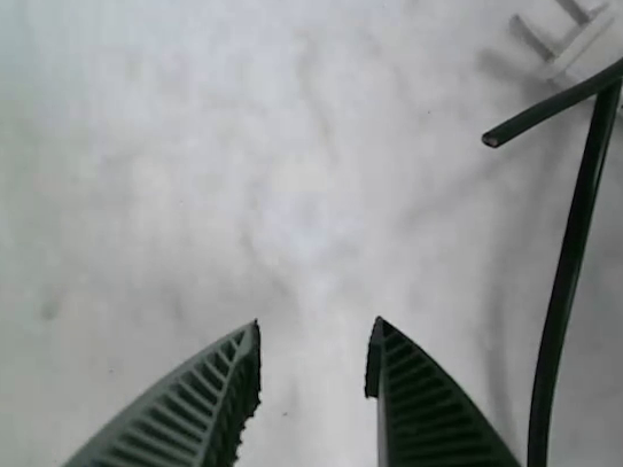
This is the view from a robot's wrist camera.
How far into the scene is the white two-prong plug at x=566, y=30, counting from the camera (m)? About 0.137 metres.
Estimate depth: point x=138, y=266. Give it in m. About 0.147 metres.
Which of these two is further from the camera: point x=413, y=437, point x=88, y=433? Point x=88, y=433.
Estimate the true distance between point x=88, y=433 and the white two-prong plug at x=566, y=30. Give it in m. About 0.170 metres.
Where along the depth axis is point x=465, y=186, counting from the camera (m)? About 0.141 metres.
What's the depth to point x=57, y=46 (m)? About 0.147 metres.
